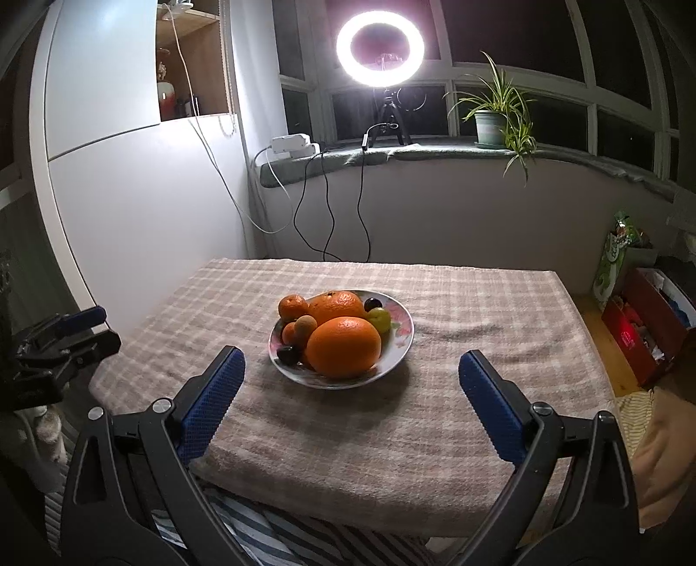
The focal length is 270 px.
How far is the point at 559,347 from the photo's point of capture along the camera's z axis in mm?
263

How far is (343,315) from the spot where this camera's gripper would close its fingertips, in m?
0.18

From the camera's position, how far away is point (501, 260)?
28.26 inches

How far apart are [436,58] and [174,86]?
1.22 metres

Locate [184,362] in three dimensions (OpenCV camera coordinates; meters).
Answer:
(-0.247, 0.132, 0.331)

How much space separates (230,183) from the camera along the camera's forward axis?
74.0 centimetres

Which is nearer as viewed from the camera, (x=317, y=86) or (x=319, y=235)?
(x=319, y=235)

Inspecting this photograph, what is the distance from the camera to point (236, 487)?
0.19m

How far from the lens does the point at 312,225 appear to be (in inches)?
32.34

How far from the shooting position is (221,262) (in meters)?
0.63

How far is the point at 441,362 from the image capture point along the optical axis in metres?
0.29

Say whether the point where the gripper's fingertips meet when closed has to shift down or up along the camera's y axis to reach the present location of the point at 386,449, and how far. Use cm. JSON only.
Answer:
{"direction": "down", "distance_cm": 12.5}

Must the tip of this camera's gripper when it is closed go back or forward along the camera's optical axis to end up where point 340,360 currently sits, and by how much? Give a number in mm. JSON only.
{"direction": "forward", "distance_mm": 121}

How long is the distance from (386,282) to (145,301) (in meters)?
0.53

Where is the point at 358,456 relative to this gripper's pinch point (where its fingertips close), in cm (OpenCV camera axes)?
(0.7, 13.0, 7.8)

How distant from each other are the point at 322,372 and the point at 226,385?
179 mm

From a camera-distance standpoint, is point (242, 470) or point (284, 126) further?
point (284, 126)

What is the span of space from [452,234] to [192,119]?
2.637 feet

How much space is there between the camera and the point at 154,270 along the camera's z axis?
0.50 metres

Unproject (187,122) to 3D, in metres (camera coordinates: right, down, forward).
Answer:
(-0.430, -0.405, 0.530)

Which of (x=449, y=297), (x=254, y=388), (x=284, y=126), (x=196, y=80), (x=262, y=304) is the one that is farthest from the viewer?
(x=284, y=126)

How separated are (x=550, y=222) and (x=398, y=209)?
46.8 cm

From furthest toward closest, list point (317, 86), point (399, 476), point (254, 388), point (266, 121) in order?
point (317, 86) > point (266, 121) > point (254, 388) > point (399, 476)

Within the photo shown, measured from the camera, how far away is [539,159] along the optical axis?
54.1 cm

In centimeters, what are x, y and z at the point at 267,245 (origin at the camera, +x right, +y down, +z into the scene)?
(-29.4, -10.5, 93.2)

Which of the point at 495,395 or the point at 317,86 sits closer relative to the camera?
the point at 495,395

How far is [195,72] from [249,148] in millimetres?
382
